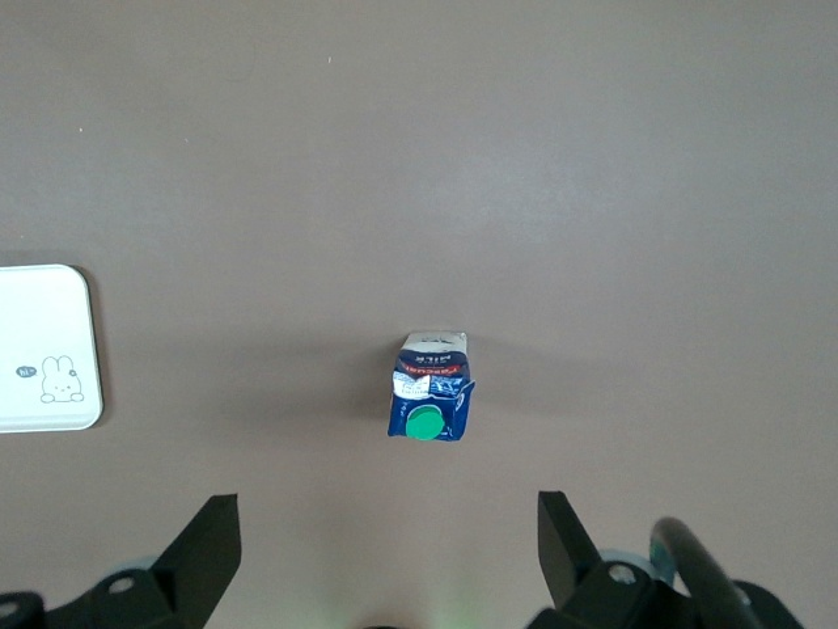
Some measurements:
For the fingers to line up with the milk carton at 432,379, the hand should shift 2.3 centimetres to the right.
In the pointing direction, the distance still to close between the jaws and the milk carton at 432,379 is 28.3 centimetres.
